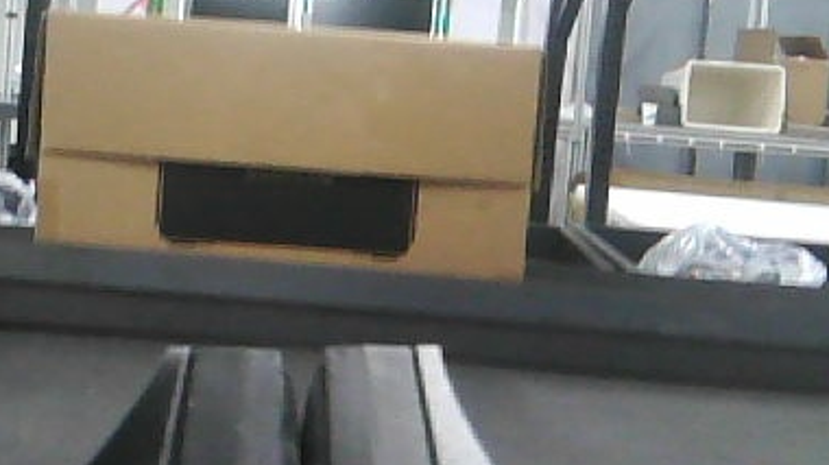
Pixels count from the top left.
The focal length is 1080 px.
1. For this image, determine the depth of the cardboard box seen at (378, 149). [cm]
About 98.9 cm.
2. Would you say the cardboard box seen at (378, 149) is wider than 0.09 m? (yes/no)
Yes
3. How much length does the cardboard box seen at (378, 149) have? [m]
I'd guess 0.460 m.
